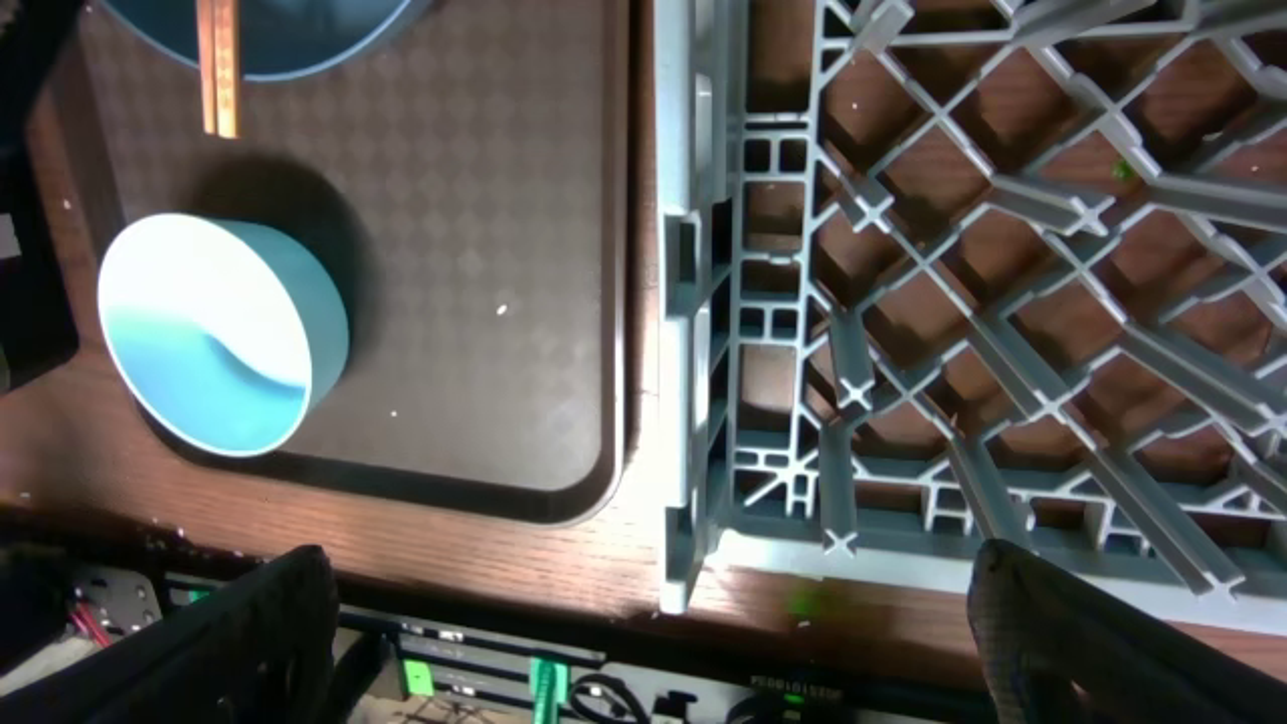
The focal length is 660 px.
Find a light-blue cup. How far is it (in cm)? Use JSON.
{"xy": [222, 308], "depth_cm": 34.9}
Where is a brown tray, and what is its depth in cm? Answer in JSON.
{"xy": [427, 159], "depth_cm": 29.9}
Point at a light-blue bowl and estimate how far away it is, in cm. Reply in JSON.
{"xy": [302, 33], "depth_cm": 28.3}
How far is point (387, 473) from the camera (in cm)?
36.5
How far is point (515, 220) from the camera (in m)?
0.298
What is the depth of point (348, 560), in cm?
40.4
